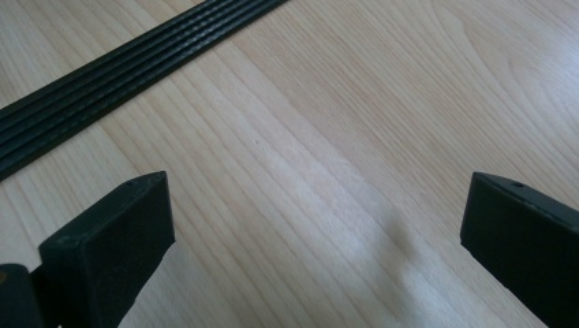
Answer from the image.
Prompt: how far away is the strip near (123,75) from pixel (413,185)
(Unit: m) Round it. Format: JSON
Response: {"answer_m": 0.14}

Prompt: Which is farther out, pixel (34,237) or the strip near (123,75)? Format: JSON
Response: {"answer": "strip near (123,75)"}

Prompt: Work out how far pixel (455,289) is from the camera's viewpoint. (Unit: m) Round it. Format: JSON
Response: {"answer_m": 0.11}

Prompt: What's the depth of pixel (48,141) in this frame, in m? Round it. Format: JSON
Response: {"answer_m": 0.13}

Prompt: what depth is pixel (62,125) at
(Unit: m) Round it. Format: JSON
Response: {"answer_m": 0.13}

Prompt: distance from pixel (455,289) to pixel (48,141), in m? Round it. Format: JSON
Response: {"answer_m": 0.18}

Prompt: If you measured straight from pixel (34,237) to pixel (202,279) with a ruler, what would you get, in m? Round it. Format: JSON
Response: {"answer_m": 0.07}

